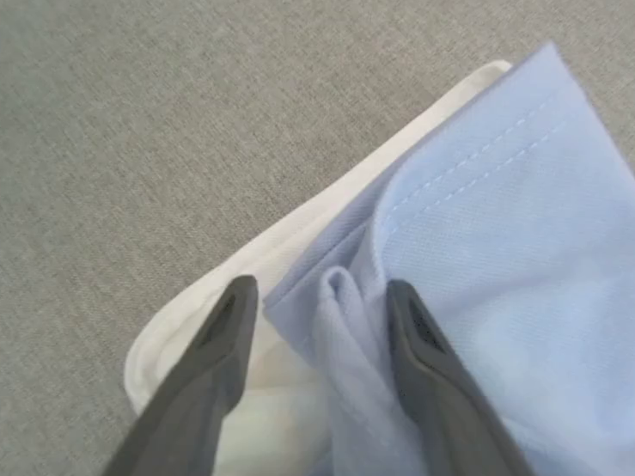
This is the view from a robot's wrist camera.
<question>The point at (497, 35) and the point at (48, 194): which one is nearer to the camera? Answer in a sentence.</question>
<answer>Between the point at (497, 35) and the point at (48, 194), the one more in the foreground is the point at (48, 194).</answer>
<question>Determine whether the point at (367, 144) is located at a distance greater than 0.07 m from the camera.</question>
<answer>Yes</answer>
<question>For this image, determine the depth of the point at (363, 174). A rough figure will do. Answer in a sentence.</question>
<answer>The camera depth at the point at (363, 174) is 0.16 m.</answer>
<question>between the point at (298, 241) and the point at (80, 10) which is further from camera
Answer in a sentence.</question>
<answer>Depth comparison of the point at (298, 241) and the point at (80, 10): the farther is the point at (80, 10).</answer>
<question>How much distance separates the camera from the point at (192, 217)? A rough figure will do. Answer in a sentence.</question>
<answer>Seen from the camera, the point at (192, 217) lies at a depth of 0.15 m.</answer>
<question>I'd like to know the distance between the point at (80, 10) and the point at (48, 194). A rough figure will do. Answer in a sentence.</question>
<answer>A straight line from the point at (80, 10) to the point at (48, 194) would be 0.08 m long.</answer>
